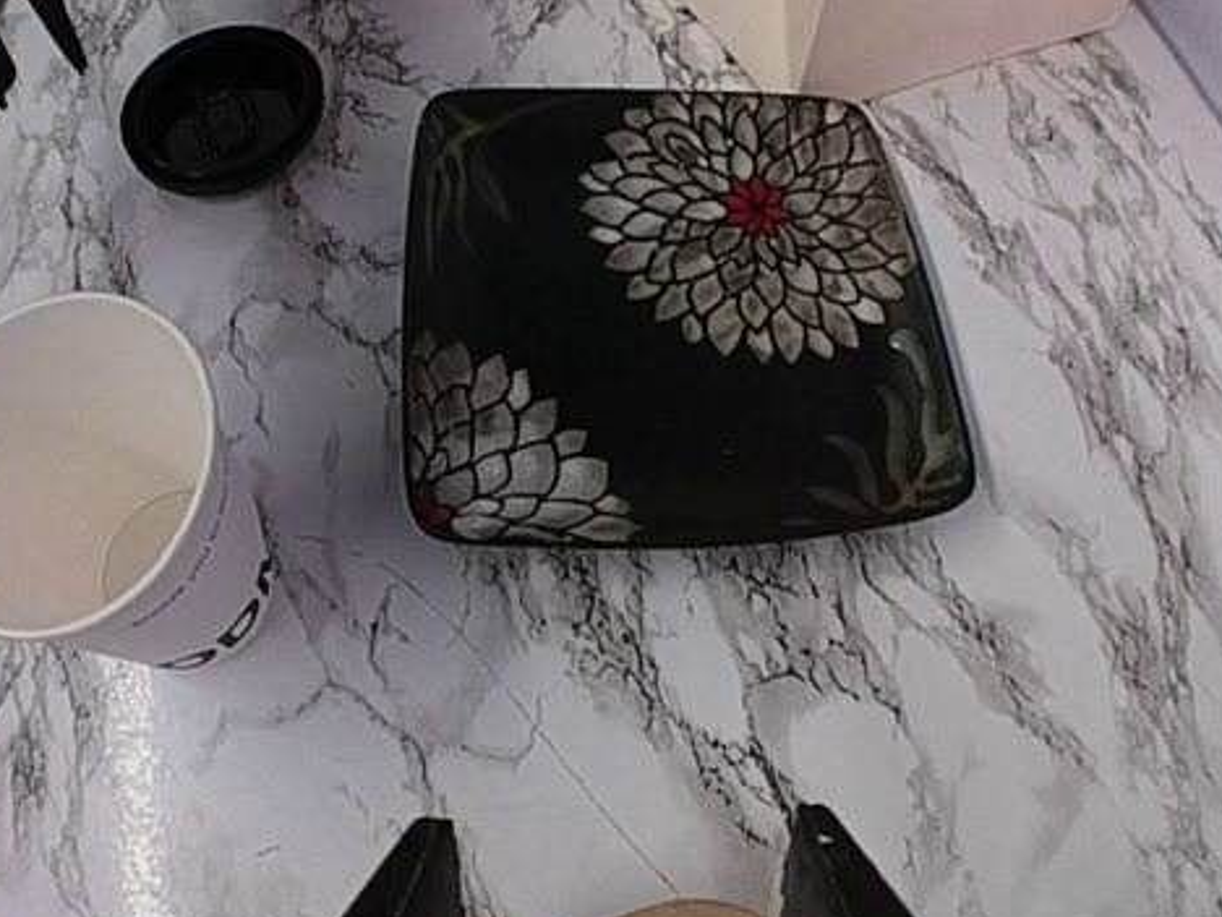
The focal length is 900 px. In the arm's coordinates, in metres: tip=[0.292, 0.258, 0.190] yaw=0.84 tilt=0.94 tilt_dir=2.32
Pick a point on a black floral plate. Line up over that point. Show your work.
Black floral plate: pixel (672, 333)
Going straight down, the gripper lands at: (549, 848)
Offset right in the image ~ 0.042 m
Offset up in the image ~ 0.177 m
Image right, in the arm's axes = (cos(yaw), sin(yaw)) = (cos(0.84), sin(0.84)) = (0.667, 0.745)
Image up, in the arm's axes = (-sin(yaw), cos(yaw)) = (-0.745, 0.667)
Move = offset right * image right + offset up * image up = 0.042 * (0.667, 0.745) + 0.177 * (-0.745, 0.667) = (-0.104, 0.149) m
New position = tip + move = (0.292, 0.258) + (-0.104, 0.149) = (0.188, 0.407) m
Distance to move = sqrt((-0.104)**2 + 0.149**2) = 0.182 m
Lined up to begin with (within 0.02 m)? 0.182 >= 0.02, so no
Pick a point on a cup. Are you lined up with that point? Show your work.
Cup: pixel (74, 513)
Going straight down, the gripper lands at: (549, 848)
Offset right in the image ~ -0.156 m
Offset up in the image ~ 0.090 m
Image right, in the arm's axes = (cos(yaw), sin(yaw)) = (cos(0.84), sin(0.84)) = (0.667, 0.745)
Image up, in the arm's axes = (-sin(yaw), cos(yaw)) = (-0.745, 0.667)
Move = offset right * image right + offset up * image up = -0.156 * (0.667, 0.745) + 0.090 * (-0.745, 0.667) = (-0.171, -0.056) m
New position = tip + move = (0.292, 0.258) + (-0.171, -0.056) = (0.121, 0.202) m
Distance to move = sqrt((-0.171)**2 + (-0.056)**2) = 0.180 m
Lined up (within 0.02 m)? 0.180 >= 0.02, so no
